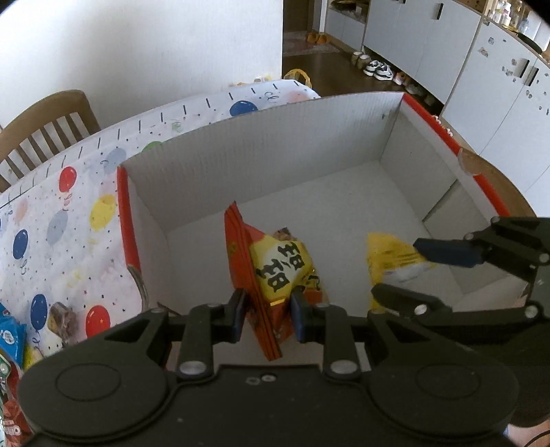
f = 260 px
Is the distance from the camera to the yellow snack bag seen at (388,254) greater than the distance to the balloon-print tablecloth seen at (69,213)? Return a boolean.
False
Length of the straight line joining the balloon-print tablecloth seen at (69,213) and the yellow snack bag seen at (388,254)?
Roughly 14.5 inches in a straight line.
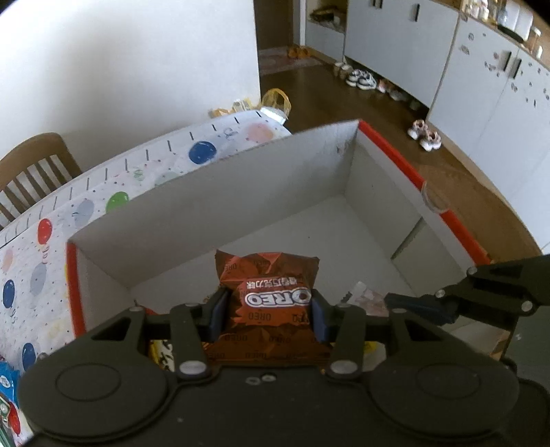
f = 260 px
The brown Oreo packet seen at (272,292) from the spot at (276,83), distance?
Somewhere around 85.4 inches.
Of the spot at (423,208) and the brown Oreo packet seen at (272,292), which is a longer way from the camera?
The spot at (423,208) is more distant.
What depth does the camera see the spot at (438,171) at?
Roughly 11.5 inches.
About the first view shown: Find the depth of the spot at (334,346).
Around 2.8 inches.
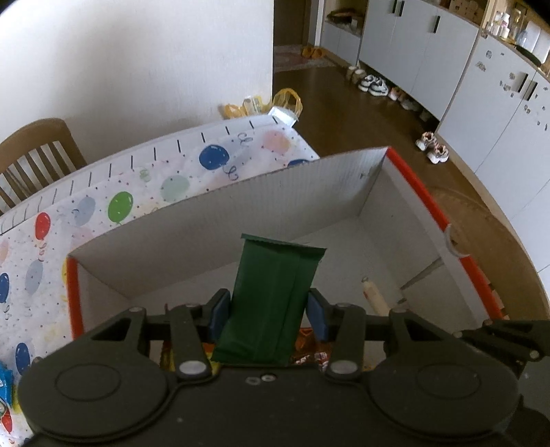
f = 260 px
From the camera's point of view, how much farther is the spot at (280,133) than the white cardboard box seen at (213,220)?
Roughly 6.3 inches farther from the camera.
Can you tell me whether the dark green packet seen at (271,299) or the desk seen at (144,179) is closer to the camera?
The dark green packet, I think.
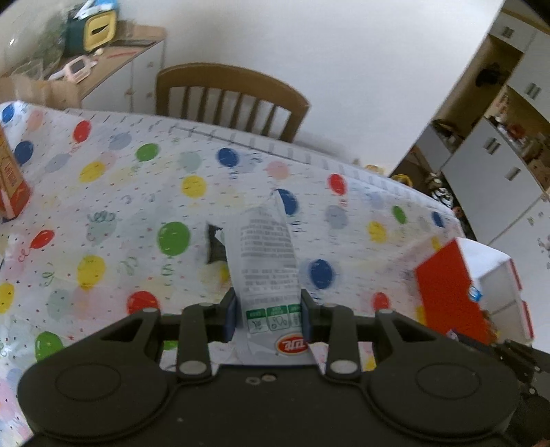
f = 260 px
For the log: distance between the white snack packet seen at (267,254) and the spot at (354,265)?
Around 10.5 inches.
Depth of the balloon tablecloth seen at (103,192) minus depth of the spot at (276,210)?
The balloon tablecloth seen at (103,192) is 6.0 inches farther back.
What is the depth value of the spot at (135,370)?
It's 2.1 inches away.
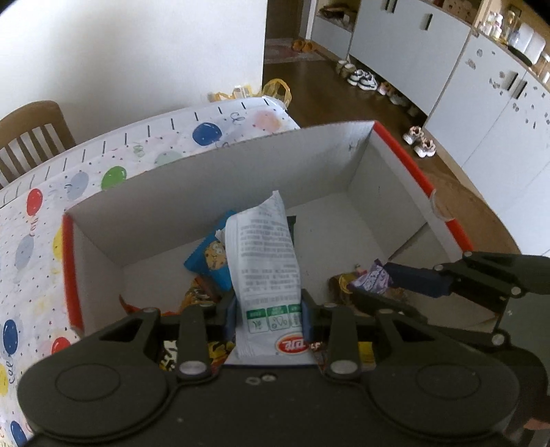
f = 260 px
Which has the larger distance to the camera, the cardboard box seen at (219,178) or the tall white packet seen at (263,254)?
The cardboard box, it's more distant.
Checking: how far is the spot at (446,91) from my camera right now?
Maybe 46.2 inches.
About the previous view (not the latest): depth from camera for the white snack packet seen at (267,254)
The camera is 5.6 inches from the white snack packet seen at (267,254).
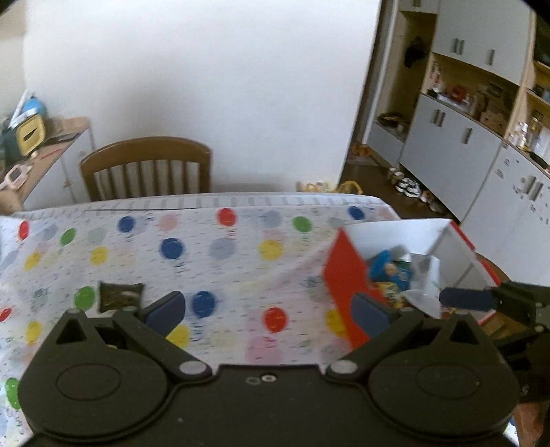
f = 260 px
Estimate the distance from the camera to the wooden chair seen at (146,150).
Estimated at 27.8 inches.
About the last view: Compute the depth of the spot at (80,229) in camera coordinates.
Its depth is about 16.7 inches.
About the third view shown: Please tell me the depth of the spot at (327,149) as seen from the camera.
Estimated at 55.5 inches.
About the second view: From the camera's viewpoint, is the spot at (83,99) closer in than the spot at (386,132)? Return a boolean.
True
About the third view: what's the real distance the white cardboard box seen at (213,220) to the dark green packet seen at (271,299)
Around 3.3 inches, point to point.
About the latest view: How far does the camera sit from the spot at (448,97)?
66.1 inches, roughly.
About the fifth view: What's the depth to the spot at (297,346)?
About 5.1 inches from the camera.
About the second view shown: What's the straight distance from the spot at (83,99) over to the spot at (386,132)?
That's roughly 66.7 inches.
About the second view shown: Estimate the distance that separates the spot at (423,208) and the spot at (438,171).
About 6.8 inches apart.
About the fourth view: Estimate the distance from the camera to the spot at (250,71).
24.2 inches, roughly.
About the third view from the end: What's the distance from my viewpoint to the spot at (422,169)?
95.1 inches or so.
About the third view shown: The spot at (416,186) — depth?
Its depth is about 7.1 inches.
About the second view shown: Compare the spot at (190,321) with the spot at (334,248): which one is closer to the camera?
the spot at (190,321)
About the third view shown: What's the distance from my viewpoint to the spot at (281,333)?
That's 5.2 inches.
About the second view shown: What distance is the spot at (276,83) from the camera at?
It's about 73.8 inches away.
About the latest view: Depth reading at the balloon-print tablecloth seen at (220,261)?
Around 16.6 inches.
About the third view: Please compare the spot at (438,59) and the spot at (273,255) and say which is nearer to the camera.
Looks like the spot at (273,255).
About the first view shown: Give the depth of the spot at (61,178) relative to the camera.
Approximately 11.6 inches.
